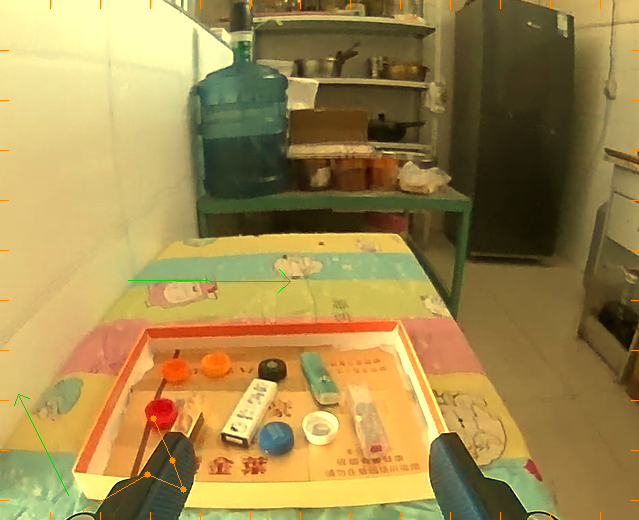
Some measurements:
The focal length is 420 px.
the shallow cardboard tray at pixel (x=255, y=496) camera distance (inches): 10
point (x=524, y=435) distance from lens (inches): 39
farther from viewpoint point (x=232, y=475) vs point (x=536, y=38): point (x=536, y=38)
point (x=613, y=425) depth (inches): 39
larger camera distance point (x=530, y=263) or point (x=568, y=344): point (x=530, y=263)
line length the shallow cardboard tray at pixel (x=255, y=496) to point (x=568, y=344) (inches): 61
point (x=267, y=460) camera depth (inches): 12
